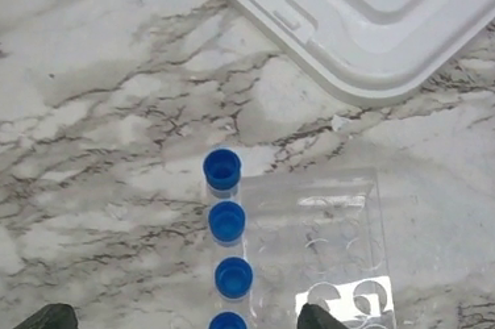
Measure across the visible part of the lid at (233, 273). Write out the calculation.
Real span ~ 1.4 cm
Edge pixels: (233, 257), (233, 299)
Apparent span = 299 - 257 = 42 px
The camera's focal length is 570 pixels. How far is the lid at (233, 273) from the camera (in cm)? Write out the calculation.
Distance = focal length * real span / apparent span = 570 * 1.4 / 42 = 19.0 cm
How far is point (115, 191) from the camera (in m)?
0.295
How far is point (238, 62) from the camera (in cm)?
30.7
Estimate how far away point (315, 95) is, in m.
0.298
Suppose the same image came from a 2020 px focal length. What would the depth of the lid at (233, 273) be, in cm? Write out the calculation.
Distance = focal length * real span / apparent span = 2020 * 1.4 / 42 = 67.3 cm
